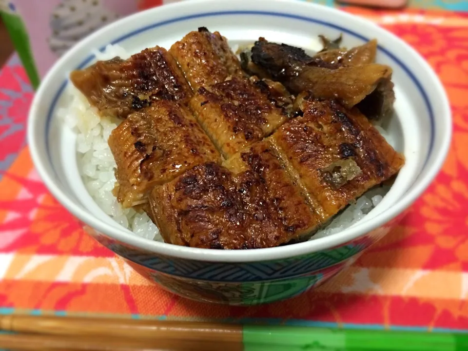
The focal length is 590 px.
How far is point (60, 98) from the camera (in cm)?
23.5
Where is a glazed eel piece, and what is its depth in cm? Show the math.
Pixel: (278, 184)
Edges: (161, 230), (385, 141)
Size in the image = √((385 - 161)² + (230 - 141)²) = 241 px
True size ≈ 8.3 cm
Depth = focal length · true size / size in the image = 590 · 8.3 / 241 = 20.3 cm
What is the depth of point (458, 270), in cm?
23.3
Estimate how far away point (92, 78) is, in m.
0.233
